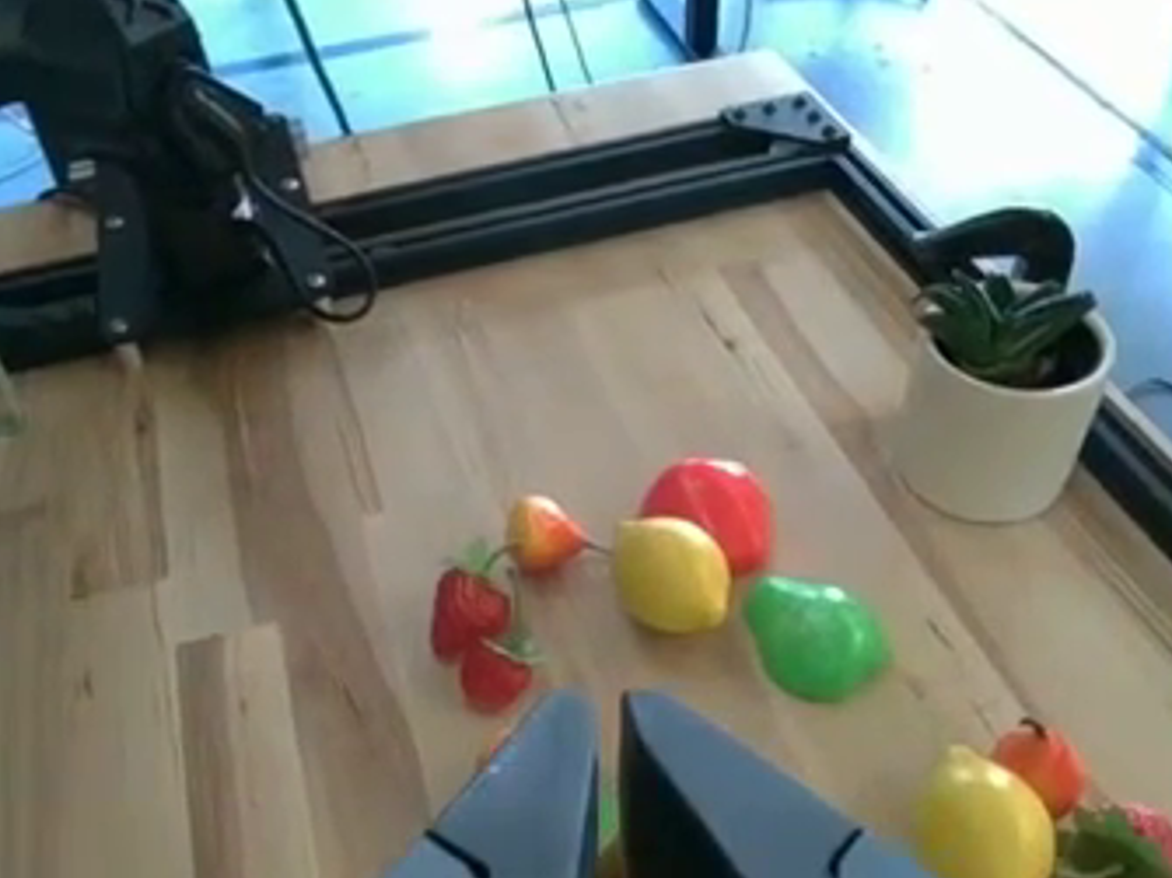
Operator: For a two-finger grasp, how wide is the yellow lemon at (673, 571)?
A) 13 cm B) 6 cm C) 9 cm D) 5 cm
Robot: D
